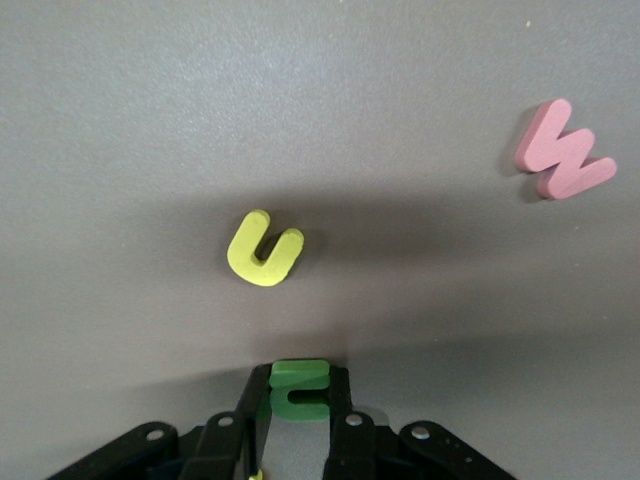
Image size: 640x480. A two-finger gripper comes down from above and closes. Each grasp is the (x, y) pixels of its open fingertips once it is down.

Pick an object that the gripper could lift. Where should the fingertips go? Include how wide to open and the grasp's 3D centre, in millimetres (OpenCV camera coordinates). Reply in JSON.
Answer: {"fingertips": [[208, 220], [319, 275]], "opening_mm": 45, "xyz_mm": [-22, 1, 144]}

